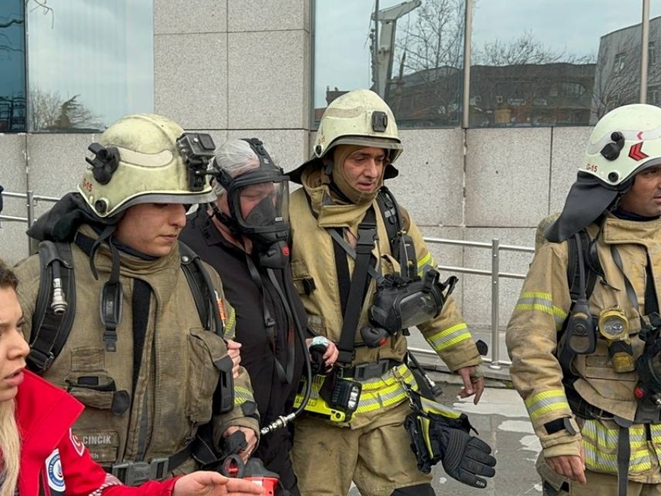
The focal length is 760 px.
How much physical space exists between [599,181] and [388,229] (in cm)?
93

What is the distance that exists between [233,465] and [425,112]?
678 centimetres

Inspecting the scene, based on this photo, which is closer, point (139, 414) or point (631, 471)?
point (139, 414)

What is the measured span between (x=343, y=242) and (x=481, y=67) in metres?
5.69

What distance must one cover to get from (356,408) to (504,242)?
17.7 ft

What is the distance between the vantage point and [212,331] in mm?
2444

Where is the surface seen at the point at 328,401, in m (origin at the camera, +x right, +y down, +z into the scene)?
(-0.01, 0.64, 3.20)

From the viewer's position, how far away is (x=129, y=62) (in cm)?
924

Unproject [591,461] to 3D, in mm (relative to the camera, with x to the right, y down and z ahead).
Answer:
(983, 805, 2912)

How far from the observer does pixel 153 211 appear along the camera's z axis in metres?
2.32

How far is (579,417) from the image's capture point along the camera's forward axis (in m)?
2.97

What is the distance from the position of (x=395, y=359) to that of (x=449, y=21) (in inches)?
235

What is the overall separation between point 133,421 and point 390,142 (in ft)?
5.86

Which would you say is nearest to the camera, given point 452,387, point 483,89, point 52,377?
point 52,377

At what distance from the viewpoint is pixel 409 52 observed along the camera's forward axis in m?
8.53

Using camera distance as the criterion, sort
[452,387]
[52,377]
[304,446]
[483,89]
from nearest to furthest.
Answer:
[52,377]
[304,446]
[452,387]
[483,89]

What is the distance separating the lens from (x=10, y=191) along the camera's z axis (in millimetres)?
9193

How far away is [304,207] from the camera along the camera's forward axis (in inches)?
134

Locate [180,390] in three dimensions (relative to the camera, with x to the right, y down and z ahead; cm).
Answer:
(-46, 44, 230)

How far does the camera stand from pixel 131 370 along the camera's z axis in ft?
7.36

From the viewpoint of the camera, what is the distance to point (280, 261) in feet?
9.68

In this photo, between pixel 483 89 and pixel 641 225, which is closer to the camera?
pixel 641 225

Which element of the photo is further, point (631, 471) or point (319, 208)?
point (319, 208)
